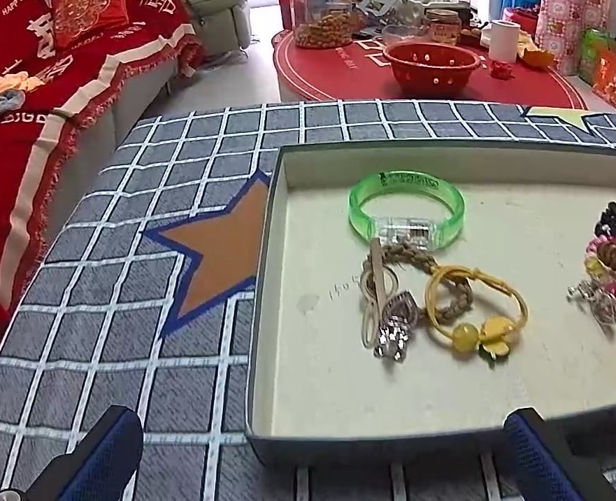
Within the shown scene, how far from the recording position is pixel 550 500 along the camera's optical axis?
0.228 feet

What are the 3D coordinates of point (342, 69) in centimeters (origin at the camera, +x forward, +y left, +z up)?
(88.1, -7.2, 39.5)

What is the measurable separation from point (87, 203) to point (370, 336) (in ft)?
0.866

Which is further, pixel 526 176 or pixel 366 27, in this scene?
pixel 366 27

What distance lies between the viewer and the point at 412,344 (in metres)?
0.202

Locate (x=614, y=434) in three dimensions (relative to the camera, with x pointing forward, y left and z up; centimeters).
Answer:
(15.2, -14.5, -8.4)

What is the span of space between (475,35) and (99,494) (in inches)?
48.70

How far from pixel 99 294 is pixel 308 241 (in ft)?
0.455

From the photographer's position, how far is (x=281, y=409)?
0.183 metres

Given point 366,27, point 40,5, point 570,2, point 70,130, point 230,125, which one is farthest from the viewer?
point 570,2

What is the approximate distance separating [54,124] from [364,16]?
86.6 centimetres

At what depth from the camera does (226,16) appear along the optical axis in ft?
6.940

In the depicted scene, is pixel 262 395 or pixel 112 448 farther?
pixel 262 395

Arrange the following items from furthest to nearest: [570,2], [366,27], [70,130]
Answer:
1. [570,2]
2. [366,27]
3. [70,130]

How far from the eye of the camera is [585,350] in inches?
7.30

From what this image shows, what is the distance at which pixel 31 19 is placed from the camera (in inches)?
58.72

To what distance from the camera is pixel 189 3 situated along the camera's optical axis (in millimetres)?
1989

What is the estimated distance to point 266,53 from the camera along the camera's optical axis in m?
2.533

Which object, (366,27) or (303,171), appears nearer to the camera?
(303,171)

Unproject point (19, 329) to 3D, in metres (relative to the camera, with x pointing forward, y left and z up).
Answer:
(0.233, 0.189, -0.047)

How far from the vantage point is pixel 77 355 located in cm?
21.9

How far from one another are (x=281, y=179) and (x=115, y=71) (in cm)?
129.1

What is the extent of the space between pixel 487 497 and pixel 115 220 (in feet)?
1.019
